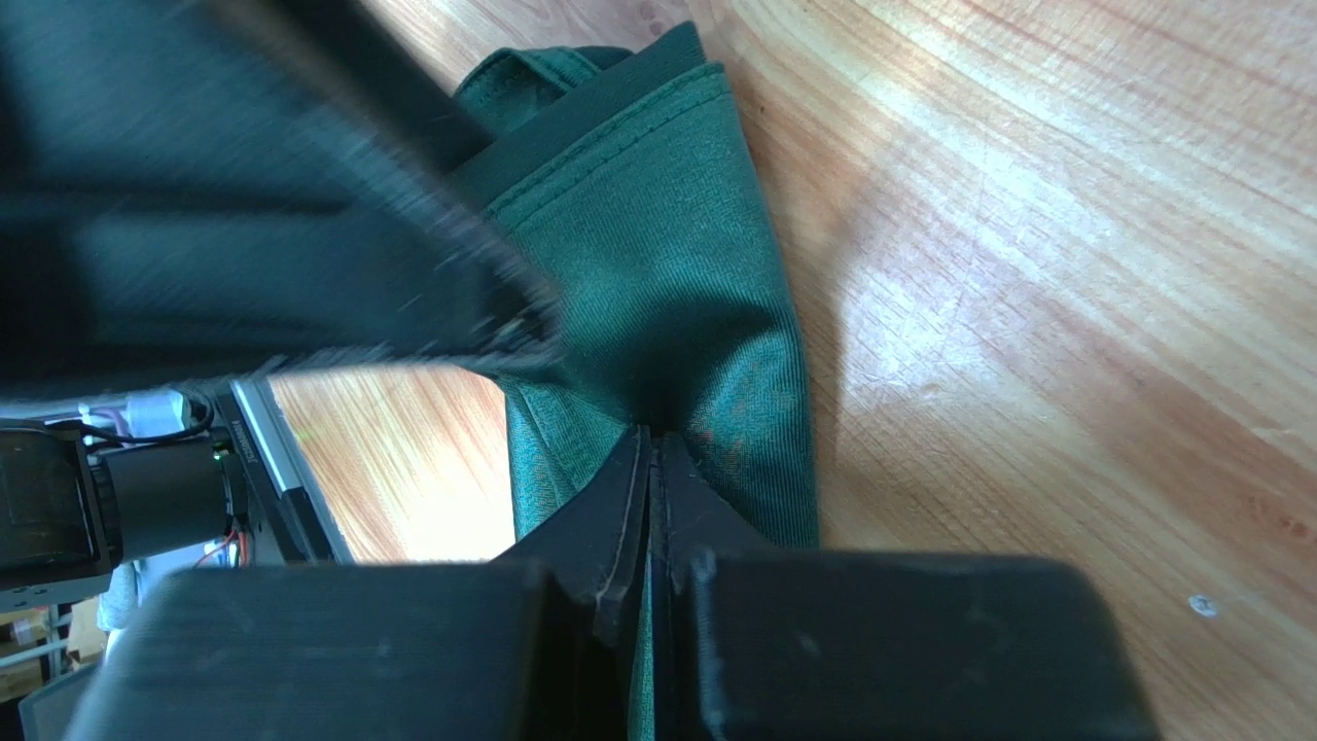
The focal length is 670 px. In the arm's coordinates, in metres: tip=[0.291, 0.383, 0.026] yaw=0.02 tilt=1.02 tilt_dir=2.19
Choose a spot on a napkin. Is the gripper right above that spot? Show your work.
Napkin: at (680, 262)
Going straight down, the gripper lands at: (679, 436)
Gap right in the picture ≈ 0.019 m
Gap up in the picture ≈ 0.039 m
Picture right, in the arm's axes = (cos(yaw), sin(yaw)) = (cos(0.02), sin(0.02)) = (1.000, 0.020)
Picture up, in the arm's axes = (-sin(yaw), cos(yaw)) = (-0.020, 1.000)
Move = gap right × picture right + gap up × picture up = 0.019 × (1.000, 0.020) + 0.039 × (-0.020, 1.000) = (0.018, 0.039) m
Goal = tip + move = (0.291, 0.383) + (0.018, 0.039) = (0.309, 0.422) m
Distance to move = √(0.018² + 0.039²) = 0.043 m
Lined up (within 0.02 m)? 0.043 ≥ 0.02, so no
